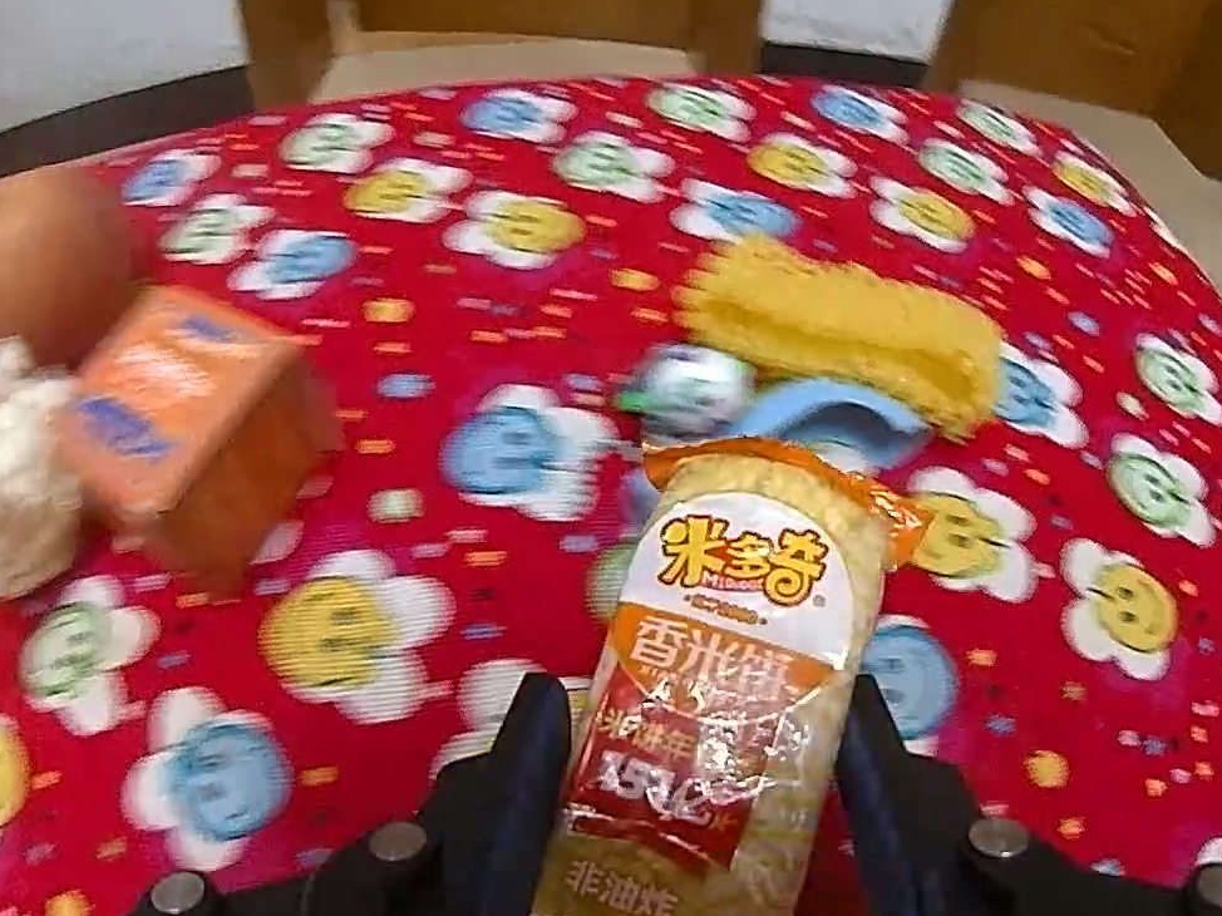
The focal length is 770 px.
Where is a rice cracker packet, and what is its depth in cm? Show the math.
Location: (718, 669)
Edge pixels: (589, 711), (831, 779)
Apparent size = sqrt((831 - 589)^2 + (779 - 711)^2) = 251 px
Physical size ≈ 3.5 cm
Depth = focal length * physical size / apparent size = 770 * 3.5 / 251 = 10.7 cm
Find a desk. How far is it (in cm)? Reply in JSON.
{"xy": [1094, 444], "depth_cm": 20.8}
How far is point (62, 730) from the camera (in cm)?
12.3
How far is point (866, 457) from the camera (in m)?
0.19
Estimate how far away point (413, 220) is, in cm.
22.6
